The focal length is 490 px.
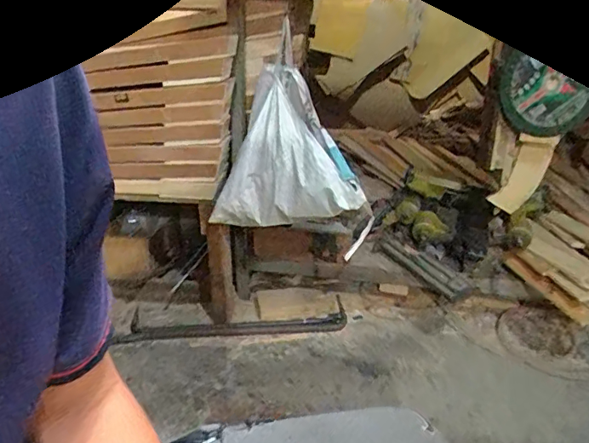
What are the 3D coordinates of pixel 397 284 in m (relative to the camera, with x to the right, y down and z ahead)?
(0.242, 0.146, 1.155)

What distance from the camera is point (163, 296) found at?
125.1cm

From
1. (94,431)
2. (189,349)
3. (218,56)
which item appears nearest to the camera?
(94,431)

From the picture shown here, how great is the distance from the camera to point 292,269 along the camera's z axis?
1.21 m

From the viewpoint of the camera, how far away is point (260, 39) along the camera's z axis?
1.09m

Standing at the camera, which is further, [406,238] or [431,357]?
[406,238]

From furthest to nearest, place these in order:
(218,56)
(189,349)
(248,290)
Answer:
1. (248,290)
2. (189,349)
3. (218,56)

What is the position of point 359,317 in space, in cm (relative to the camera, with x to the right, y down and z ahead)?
(15.9, 23.3, 120.2)

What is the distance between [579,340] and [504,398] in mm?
238

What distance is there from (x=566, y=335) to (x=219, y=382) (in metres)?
0.76

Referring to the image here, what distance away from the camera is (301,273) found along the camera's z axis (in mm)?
1228

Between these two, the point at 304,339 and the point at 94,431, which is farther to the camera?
the point at 304,339

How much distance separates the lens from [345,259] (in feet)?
3.80

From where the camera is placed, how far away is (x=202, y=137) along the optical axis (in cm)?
100.1

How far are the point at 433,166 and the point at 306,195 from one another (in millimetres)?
888

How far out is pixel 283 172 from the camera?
1.03 m

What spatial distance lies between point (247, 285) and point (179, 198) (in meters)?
0.32

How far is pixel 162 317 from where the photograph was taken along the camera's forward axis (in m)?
1.21

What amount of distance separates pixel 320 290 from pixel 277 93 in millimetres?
502

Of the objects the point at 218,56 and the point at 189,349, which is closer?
the point at 218,56

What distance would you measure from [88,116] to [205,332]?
0.93 metres

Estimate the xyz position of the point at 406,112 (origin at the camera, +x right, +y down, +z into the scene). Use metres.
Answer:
(0.574, -0.561, 2.528)

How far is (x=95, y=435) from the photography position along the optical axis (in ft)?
1.23
